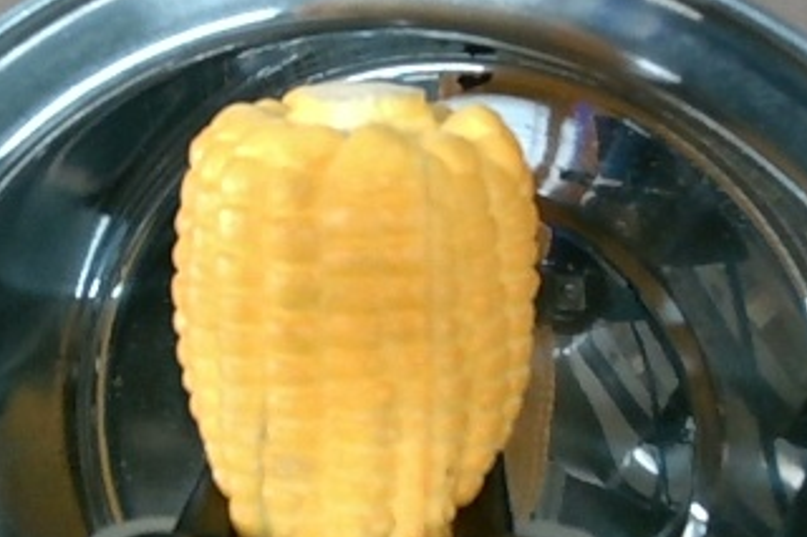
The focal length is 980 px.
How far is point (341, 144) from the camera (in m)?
0.121
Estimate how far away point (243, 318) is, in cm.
11.9
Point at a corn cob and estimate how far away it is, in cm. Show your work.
Location: (349, 354)
Edges: (190, 407), (523, 407)
Apparent span = 523 - 190 = 333 px
Actual span ≈ 4.4 cm
Distance from the camera = focal length · actual span / apparent span = 980 · 4.4 / 333 = 12.9 cm
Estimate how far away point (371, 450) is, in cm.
12.1
